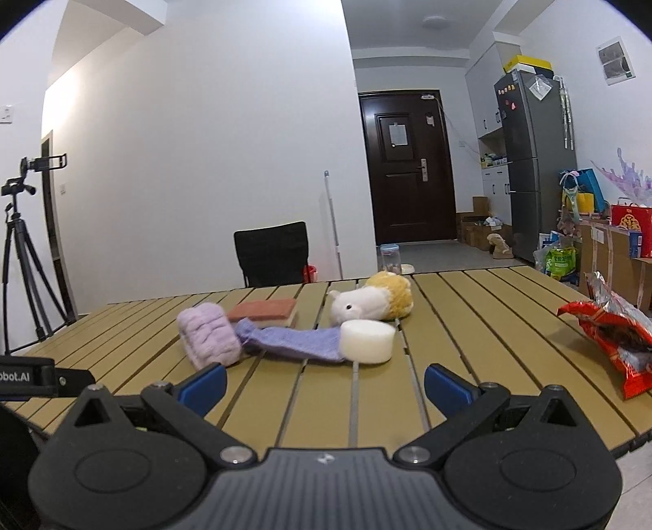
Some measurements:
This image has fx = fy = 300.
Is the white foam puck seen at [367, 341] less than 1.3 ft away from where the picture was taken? Yes.
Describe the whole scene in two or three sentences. A slatted tan table stands in a white-walled room, holding a plush toy, a rolled pink towel, a purple cloth, a reddish-brown block-like item, a white cylinder and a shiny red packet. Behind it are a black chair, a dark door, a grey fridge and some cardboard boxes, with a tripod off to the left. Black gripper parts with blue pads fill the bottom of the view.
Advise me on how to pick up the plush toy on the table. Grip it gently around the middle of its soft body and lift it straight up.
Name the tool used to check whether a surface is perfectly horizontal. A spirit level
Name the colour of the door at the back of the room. Dark brown
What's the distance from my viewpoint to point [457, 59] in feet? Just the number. 9.5
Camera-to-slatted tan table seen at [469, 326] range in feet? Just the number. 1.2
